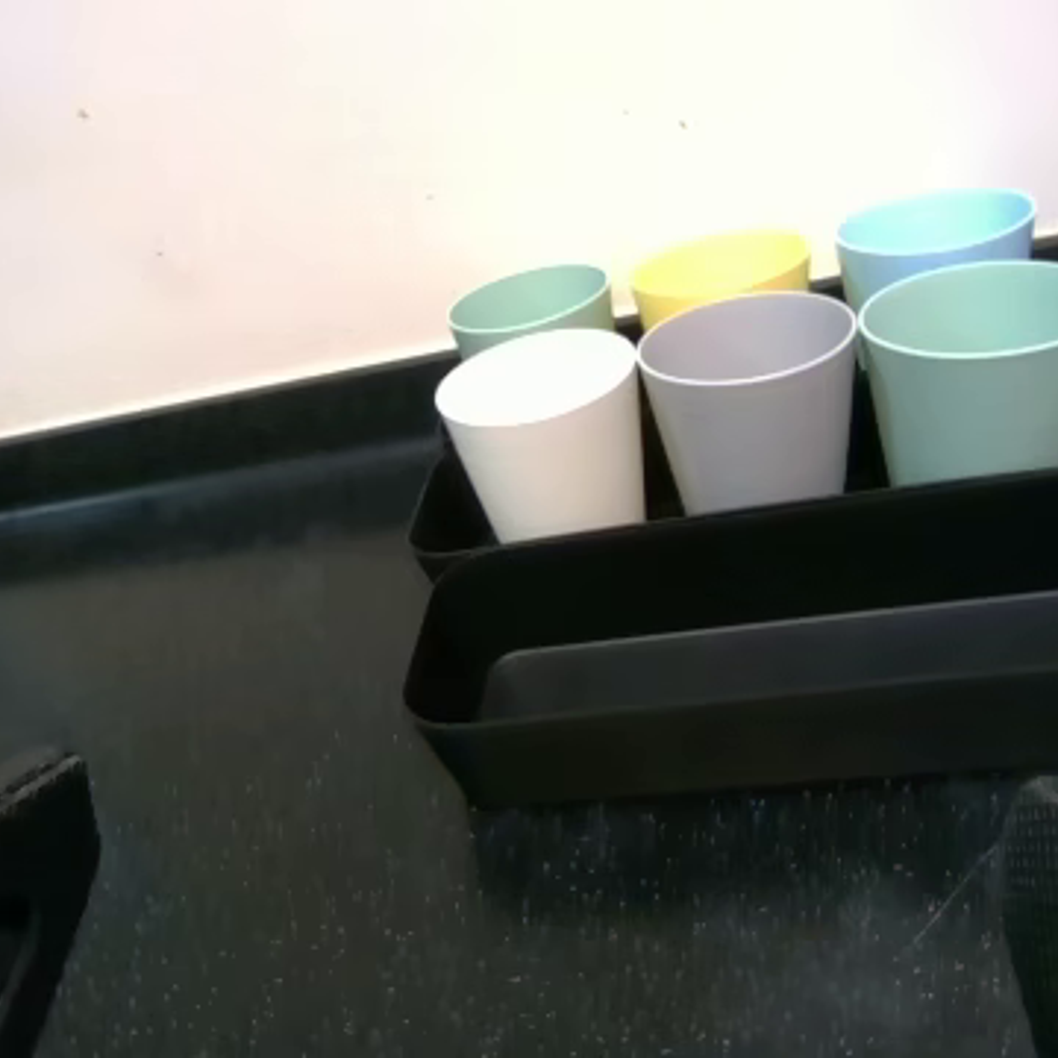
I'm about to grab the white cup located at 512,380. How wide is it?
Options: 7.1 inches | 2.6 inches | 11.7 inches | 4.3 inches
2.6 inches
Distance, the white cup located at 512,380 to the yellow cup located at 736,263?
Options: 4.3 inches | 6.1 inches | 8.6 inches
6.1 inches
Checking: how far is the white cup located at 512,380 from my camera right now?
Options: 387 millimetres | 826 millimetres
387 millimetres
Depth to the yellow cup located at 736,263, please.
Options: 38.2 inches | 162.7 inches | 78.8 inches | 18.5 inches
18.5 inches
